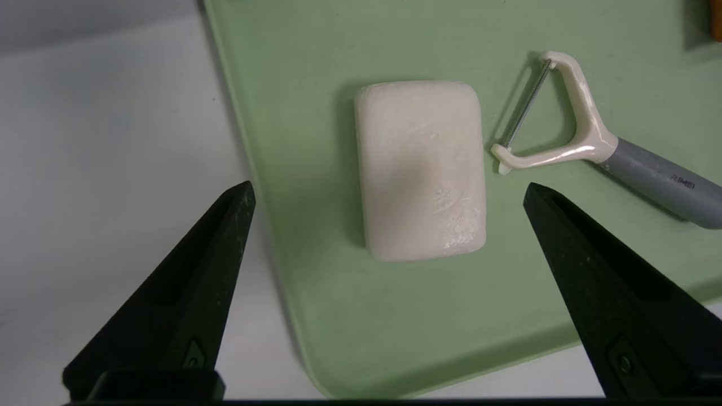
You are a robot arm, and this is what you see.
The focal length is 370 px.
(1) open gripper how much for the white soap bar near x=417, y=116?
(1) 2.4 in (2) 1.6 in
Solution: 1
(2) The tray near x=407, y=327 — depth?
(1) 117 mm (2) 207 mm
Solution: 2
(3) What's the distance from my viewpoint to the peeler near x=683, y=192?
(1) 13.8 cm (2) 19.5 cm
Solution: 2
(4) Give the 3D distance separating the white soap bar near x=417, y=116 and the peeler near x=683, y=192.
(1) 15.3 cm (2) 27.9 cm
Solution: 1
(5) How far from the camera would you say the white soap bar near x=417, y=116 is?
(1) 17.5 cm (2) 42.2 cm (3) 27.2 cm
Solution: 1
